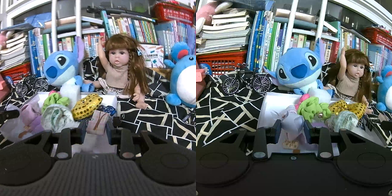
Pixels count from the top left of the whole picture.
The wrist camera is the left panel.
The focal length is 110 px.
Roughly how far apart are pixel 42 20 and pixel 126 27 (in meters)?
0.485

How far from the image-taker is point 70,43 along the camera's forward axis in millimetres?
429

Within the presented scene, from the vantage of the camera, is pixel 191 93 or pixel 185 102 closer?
pixel 191 93

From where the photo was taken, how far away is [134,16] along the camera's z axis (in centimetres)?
36.4

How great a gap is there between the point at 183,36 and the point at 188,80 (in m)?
0.269

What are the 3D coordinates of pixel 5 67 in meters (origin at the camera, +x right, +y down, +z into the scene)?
(-0.474, -0.153, 0.415)

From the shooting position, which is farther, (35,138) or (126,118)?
(126,118)

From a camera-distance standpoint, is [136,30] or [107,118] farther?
[136,30]

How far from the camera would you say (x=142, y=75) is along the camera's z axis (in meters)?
0.319

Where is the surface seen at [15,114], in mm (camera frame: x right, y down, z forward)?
(-164, 34, 179)

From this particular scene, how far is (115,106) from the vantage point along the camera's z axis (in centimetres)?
31.0

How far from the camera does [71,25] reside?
38.3 cm

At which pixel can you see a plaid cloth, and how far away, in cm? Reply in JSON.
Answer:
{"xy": [98, 123], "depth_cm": 13.4}

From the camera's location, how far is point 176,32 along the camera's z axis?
0.336 metres

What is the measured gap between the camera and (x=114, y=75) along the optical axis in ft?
1.196

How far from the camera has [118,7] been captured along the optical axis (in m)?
0.521

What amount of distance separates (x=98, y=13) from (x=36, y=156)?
1.823 feet

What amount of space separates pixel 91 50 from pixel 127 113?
297 millimetres
